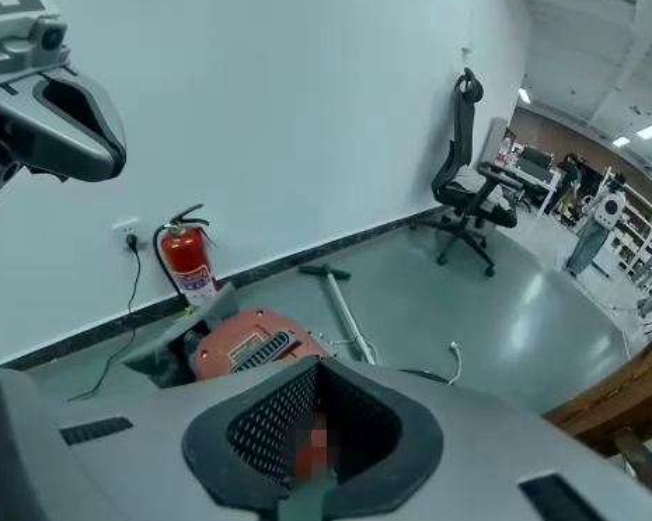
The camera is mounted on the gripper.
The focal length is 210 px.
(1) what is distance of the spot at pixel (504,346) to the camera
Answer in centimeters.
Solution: 86.5 centimeters
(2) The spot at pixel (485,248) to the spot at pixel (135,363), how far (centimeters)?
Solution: 212.9 centimeters
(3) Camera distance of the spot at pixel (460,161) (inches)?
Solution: 41.6 inches
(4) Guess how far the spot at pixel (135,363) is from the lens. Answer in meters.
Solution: 0.289 meters
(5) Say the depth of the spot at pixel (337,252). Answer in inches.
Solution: 49.2 inches
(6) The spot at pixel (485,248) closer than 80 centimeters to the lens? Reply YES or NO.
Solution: NO
